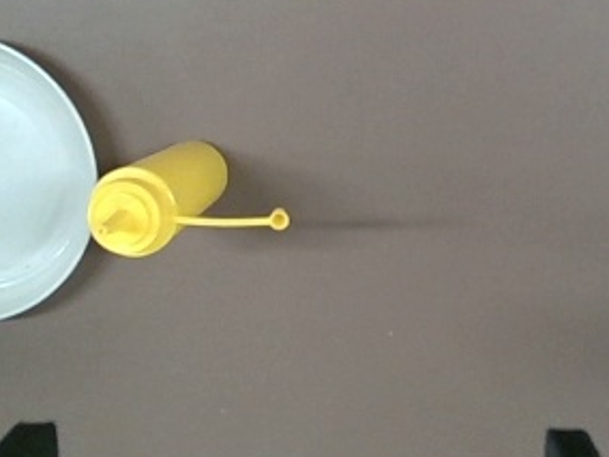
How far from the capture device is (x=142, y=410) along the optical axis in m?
0.621

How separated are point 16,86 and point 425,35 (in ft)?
0.911

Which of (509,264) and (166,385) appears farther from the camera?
(166,385)

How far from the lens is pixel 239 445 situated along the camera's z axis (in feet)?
2.029

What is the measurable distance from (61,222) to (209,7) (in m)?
0.178

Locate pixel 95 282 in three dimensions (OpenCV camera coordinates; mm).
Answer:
(-146, 36, 603)

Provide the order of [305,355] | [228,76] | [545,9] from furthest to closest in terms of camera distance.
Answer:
[305,355] → [228,76] → [545,9]

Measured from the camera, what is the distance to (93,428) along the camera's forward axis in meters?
0.629

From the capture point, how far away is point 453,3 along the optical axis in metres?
0.530

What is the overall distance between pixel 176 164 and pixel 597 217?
0.280m

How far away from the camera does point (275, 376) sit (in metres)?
0.603

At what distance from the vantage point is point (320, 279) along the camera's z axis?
582 millimetres

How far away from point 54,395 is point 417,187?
0.302m

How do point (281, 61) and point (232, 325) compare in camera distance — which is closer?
point (281, 61)

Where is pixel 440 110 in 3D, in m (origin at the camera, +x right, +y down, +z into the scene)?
(0.091, -0.079, 0.547)

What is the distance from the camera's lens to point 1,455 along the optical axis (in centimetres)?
14.3

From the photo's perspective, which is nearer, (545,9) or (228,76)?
(545,9)

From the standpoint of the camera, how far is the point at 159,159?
0.506 metres

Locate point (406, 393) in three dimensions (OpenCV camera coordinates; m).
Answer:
(0.073, 0.115, 0.595)

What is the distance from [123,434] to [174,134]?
223mm

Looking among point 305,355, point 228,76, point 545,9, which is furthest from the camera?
point 305,355

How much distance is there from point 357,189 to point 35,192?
8.73 inches

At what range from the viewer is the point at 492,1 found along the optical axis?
0.527 metres
